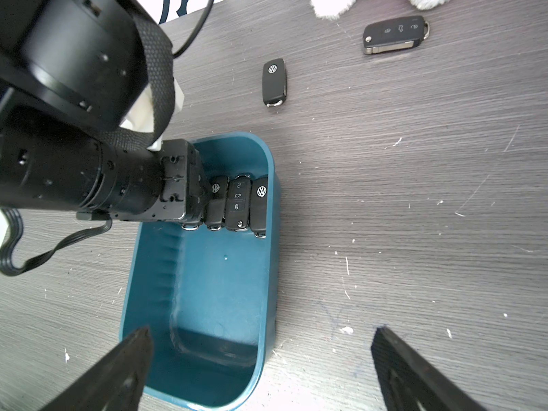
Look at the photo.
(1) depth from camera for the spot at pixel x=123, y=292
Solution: ~34.4 centimeters
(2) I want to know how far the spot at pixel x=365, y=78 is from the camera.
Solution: ~29.1 centimeters
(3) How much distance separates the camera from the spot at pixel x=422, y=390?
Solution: ~6.6 centimeters
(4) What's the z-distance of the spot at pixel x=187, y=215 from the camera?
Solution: ~19.8 centimeters
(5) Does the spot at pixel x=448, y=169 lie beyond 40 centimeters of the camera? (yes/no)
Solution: no
